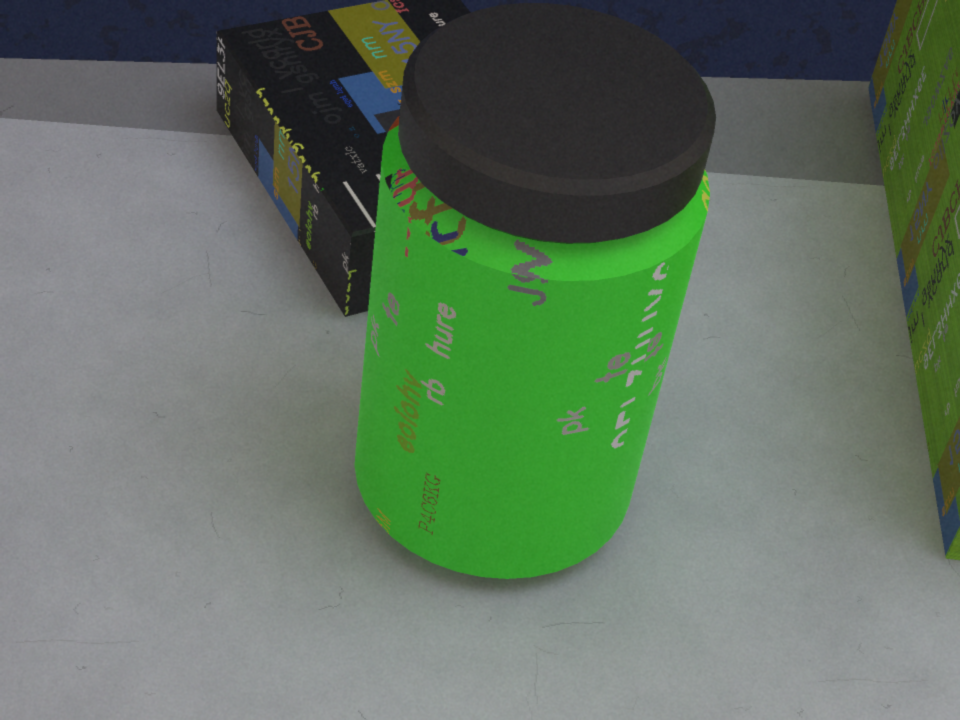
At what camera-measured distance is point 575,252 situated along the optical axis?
0.311m

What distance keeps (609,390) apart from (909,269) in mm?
155

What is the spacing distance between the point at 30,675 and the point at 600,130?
0.160 meters

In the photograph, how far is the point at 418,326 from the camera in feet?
1.088

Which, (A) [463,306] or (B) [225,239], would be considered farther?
(B) [225,239]

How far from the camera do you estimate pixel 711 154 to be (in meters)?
0.503

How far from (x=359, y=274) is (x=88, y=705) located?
13.1 centimetres

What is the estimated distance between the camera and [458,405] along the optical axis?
338 mm

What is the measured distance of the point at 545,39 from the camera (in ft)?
1.083

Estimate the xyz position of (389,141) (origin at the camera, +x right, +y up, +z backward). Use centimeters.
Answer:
(-1.8, 4.3, -33.2)

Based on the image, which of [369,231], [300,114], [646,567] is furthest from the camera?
[300,114]

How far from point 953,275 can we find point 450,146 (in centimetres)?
16.9

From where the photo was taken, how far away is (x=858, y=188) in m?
0.497

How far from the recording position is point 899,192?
480mm

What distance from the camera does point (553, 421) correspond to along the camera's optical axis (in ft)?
1.109

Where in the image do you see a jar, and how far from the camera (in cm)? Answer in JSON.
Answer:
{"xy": [527, 283], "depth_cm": 31.2}

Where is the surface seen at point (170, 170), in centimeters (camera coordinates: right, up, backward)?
(-8.5, 5.2, -46.8)

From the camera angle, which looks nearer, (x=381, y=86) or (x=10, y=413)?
(x=10, y=413)
